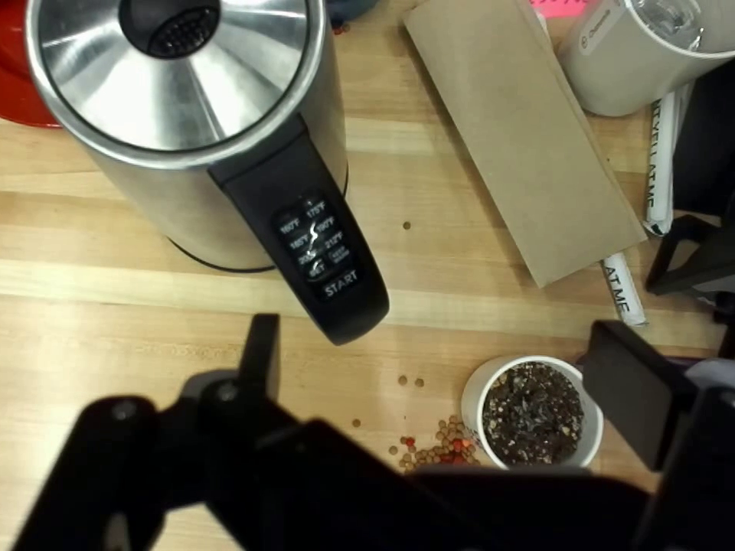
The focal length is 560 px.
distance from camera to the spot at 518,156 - 43.9 cm.
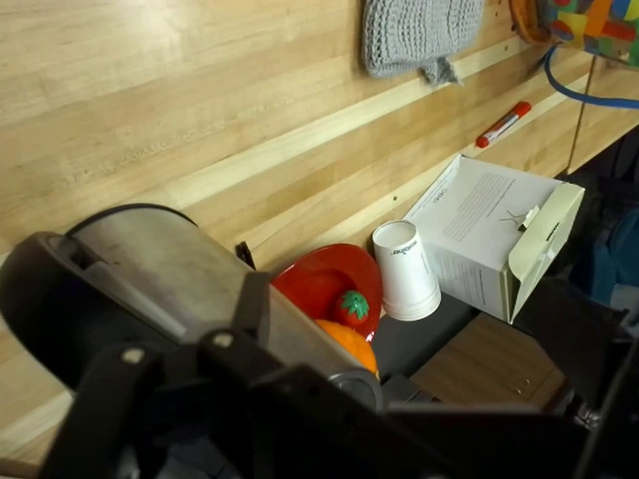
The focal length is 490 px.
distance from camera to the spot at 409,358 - 346.4 cm.
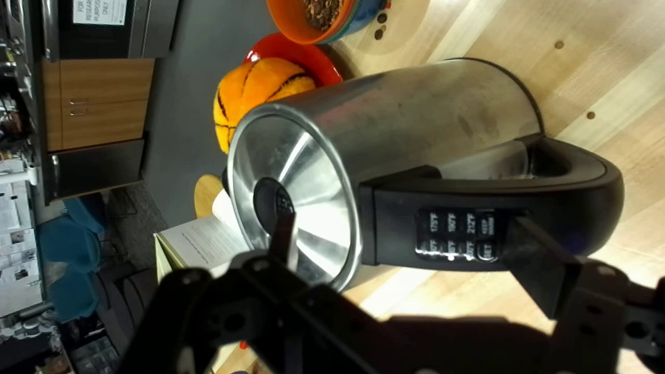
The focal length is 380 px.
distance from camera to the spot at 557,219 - 17.2 cm.
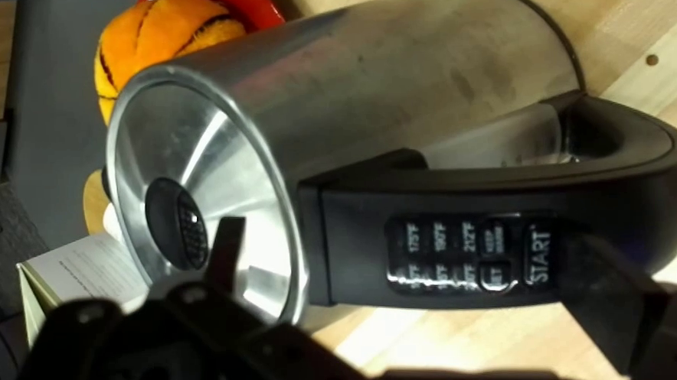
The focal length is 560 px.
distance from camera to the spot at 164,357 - 10.8 cm.
